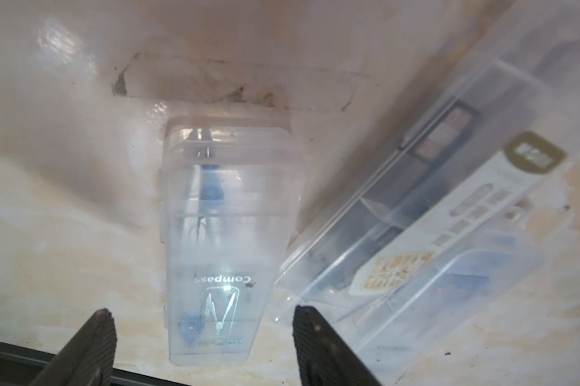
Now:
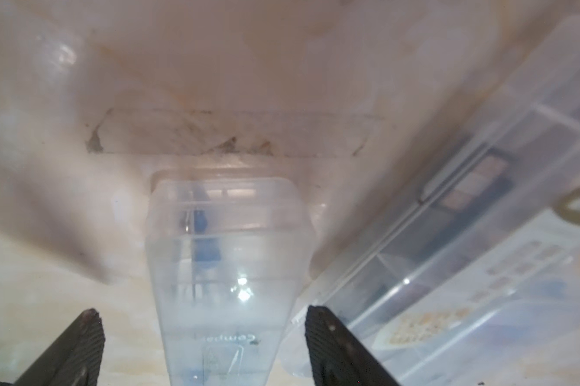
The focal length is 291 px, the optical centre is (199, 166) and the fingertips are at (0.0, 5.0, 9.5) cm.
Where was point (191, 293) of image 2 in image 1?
[195, 232]
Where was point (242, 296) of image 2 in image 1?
[241, 236]
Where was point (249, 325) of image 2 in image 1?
[246, 265]
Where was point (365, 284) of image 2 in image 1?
[346, 231]
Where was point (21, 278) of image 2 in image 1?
[36, 223]
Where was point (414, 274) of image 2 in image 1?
[389, 214]
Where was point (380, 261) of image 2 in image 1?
[363, 203]
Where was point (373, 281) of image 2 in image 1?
[354, 227]
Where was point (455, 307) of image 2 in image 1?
[422, 250]
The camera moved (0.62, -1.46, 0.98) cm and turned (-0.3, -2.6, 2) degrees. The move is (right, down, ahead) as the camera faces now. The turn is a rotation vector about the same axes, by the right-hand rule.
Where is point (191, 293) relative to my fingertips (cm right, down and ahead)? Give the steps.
Same point in image 1: (195, 232)
Lens distortion: small
Corrected for the turn = (195, 232) rotated by (0.3, 2.6, -2) degrees = (210, 230)
Shift in y = 230 - 293 = -63 px
Pixels from centre = 230 - 166 = 64 px
Depth = (focal length * move down - pixels from centre * move ahead) / shift = (291 * (-1.46) - 64 * 0.98) / (-63) = (-424.86 - 62.72) / (-63) = -487.58 / (-63) = 7.7 cm
Right of the camera: about -0.2 cm
Down from the camera: about 3.2 cm
Offset = (right, down, depth) - fingertips = (-0.2, 3.2, 7.7) - (0.0, 5.0, 9.5) = (-0.2, -1.8, -1.8) cm
Between the fingers? no
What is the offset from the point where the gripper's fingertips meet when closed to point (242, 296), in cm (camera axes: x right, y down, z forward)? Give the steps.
Same point in image 1: (241, 236)
Lens distortion: small
Corrected for the turn = (241, 236) rotated by (0.3, 2.6, -2) degrees = (257, 233)
Shift in y = 233 - 296 = -63 px
Pixels from centre = 233 - 166 = 67 px
Depth = (focal length * move down - pixels from centre * move ahead) / shift = (291 * (-1.46) - 67 * 0.98) / (-63) = (-424.86 - 65.66) / (-63) = -490.52 / (-63) = 7.8 cm
Right of the camera: about 1.1 cm
Down from the camera: about 3.3 cm
Offset = (right, down, depth) - fingertips = (1.1, 3.3, 7.8) - (0.0, 5.0, 9.5) = (1.1, -1.7, -1.7) cm
Between the fingers? no
